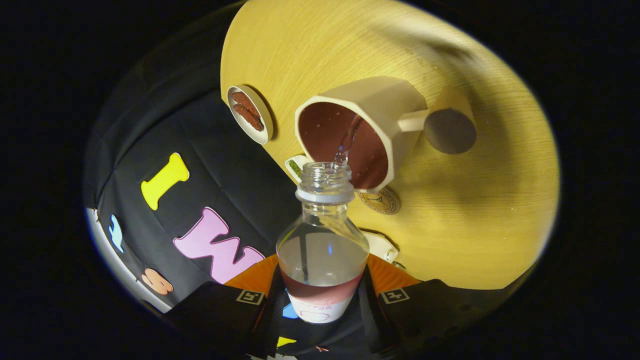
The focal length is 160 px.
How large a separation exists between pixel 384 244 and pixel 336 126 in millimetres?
339

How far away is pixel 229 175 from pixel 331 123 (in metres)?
0.591

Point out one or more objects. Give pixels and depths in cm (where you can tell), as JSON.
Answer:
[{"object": "coaster", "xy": [381, 201], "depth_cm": 28.8}, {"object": "cup", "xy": [358, 132]}, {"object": "bottle", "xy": [322, 240], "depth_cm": 9.0}]

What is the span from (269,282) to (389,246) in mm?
353

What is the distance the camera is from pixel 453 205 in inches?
7.13

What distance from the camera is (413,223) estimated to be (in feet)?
0.934

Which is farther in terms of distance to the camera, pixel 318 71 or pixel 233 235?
pixel 233 235

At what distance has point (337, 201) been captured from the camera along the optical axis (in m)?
0.089

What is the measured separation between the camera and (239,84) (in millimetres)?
305

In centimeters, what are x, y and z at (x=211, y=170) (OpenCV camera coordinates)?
(-46.7, -7.8, 55.9)

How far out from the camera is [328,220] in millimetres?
94

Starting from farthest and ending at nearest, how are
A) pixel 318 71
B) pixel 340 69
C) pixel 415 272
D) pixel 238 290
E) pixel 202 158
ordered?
pixel 202 158, pixel 415 272, pixel 318 71, pixel 340 69, pixel 238 290

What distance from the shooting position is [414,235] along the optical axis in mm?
320

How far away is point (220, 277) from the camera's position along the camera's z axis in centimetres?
49.9

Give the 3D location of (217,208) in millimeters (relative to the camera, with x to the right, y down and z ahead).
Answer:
(-425, 98, 547)

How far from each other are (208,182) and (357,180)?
0.650 metres

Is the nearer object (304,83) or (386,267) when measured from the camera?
(386,267)

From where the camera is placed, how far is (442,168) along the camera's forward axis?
0.157m
